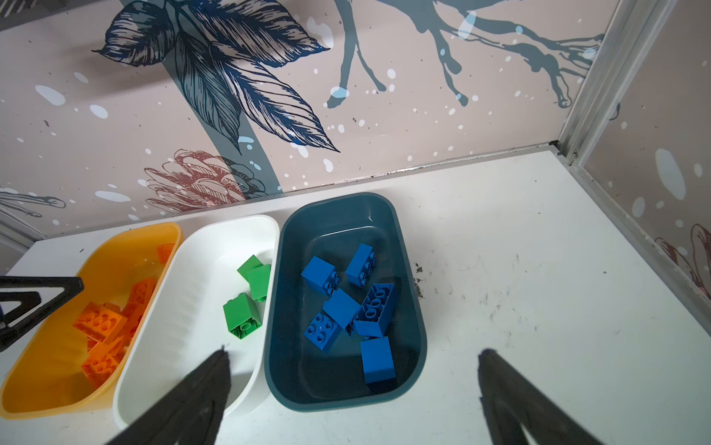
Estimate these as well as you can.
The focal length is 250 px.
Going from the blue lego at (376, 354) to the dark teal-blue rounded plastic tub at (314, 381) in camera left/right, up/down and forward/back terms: 2.7 inches to the left, 1.6 inches down and 0.9 inches forward.
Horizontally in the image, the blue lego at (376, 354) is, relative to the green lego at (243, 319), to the right.
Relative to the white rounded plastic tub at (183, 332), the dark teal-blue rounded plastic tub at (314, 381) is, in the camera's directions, 7.5 inches to the right, 1.1 inches down and 2.2 inches back.
